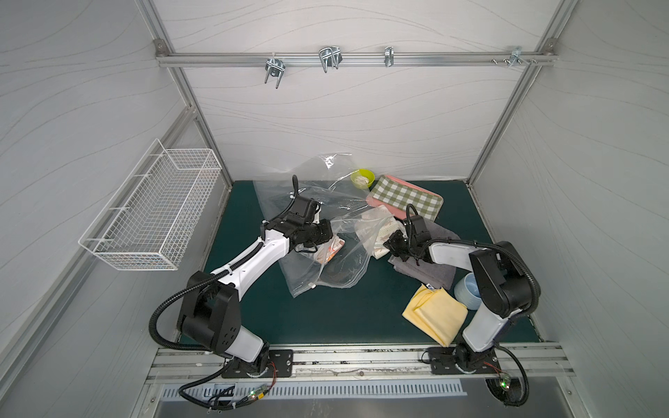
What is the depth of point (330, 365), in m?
0.77
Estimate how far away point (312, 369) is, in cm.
74.6
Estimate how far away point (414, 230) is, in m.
0.79
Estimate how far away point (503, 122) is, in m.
1.00
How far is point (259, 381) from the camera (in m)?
0.72
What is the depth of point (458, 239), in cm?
99.4
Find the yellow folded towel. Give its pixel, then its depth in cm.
(438, 312), 84.0 cm
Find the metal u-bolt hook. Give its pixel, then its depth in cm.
(329, 56), 78.7 cm
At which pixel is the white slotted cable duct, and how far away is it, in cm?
(248, 390), 71.5 cm
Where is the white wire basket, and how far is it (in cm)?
(150, 223), 69.7 cm
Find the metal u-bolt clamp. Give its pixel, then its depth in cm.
(274, 66), 80.2 cm
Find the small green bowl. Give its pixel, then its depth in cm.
(362, 178), 121.2 cm
